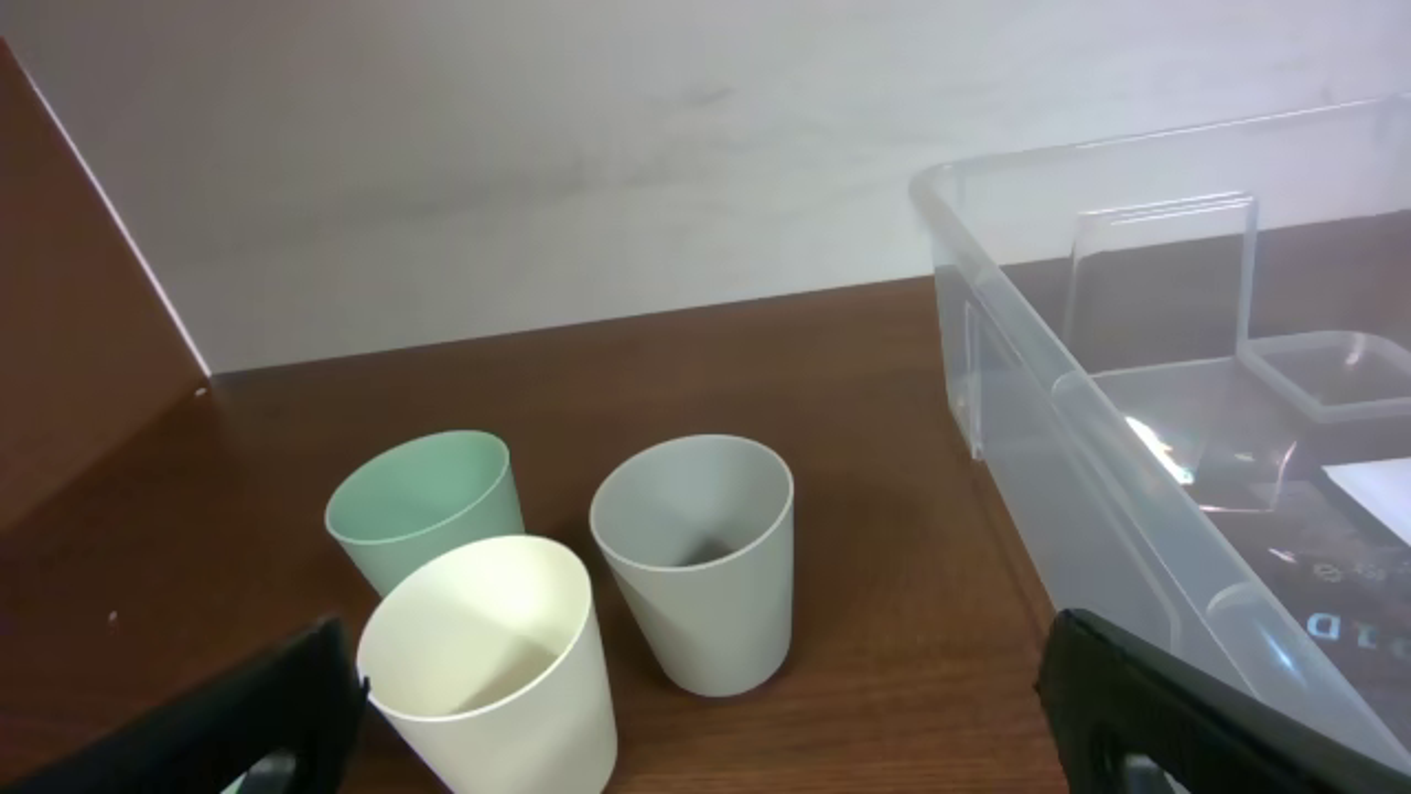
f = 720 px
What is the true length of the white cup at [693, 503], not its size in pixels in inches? 4.0 inches
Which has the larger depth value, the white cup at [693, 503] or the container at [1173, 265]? the container
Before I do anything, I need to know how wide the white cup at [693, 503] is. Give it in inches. 2.5 inches
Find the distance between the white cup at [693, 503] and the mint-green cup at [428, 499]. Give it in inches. 5.3 inches
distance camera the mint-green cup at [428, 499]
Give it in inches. 13.6 inches
